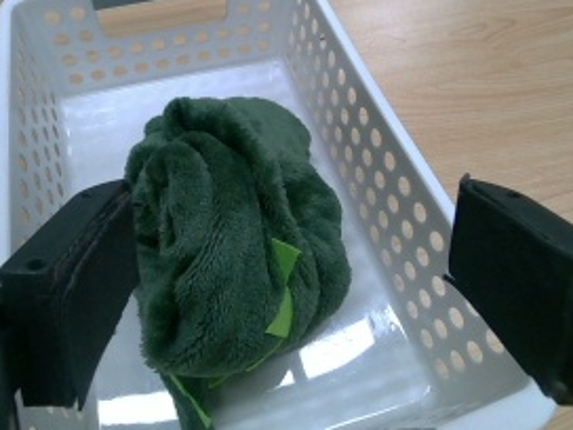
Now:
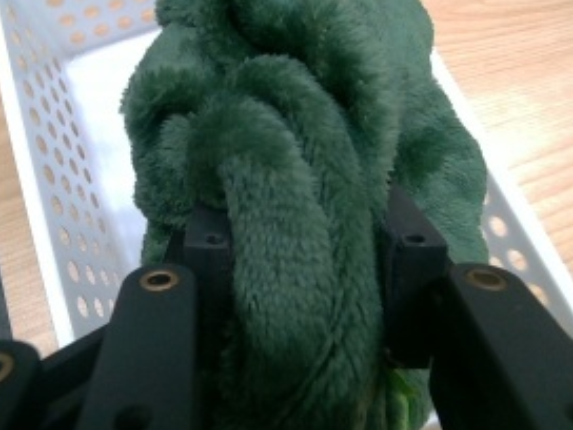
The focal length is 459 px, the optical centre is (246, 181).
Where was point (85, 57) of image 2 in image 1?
[79, 98]
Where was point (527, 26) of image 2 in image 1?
[476, 108]
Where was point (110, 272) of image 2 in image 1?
hidden
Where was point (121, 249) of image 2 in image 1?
hidden
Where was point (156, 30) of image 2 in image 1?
[148, 83]
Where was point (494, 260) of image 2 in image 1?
[437, 279]
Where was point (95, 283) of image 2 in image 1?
hidden
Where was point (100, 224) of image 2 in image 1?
hidden
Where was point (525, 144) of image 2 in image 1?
hidden
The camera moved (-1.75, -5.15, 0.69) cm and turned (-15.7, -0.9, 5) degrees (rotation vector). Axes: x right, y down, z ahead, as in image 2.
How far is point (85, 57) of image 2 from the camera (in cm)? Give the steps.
Same point in image 1: (79, 98)
Lens distortion: small
Corrected for the turn = (79, 98) rotated by (15.7, 0.9, -5) degrees = (60, -25)
Disparity in y = -25 − 57 = -82 px
Pixels from centre = -25 − 181 = -206 px
Depth = (focal length × move down − pixels from centre × move ahead) / disparity = (459 × (-5.15) − (-206) × 0.69) / (-82) = (-2363.85 − (-142.14)) / (-82) = -2221.71 / (-82) = 27.1 cm
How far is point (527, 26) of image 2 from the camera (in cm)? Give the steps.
Same point in image 1: (476, 108)
Lens distortion: small
Corrected for the turn = (476, 108) rotated by (15.7, 0.9, -5) degrees = (494, -55)
Disparity in y = -55 − 26 = -81 px
Pixels from centre = -55 − 181 = -236 px
Depth = (focal length × move down − pixels from centre × move ahead) / disparity = (459 × (-5.15) − (-236) × 0.69) / (-81) = (-2363.85 − (-162.84)) / (-81) = -2201.01 / (-81) = 27.2 cm
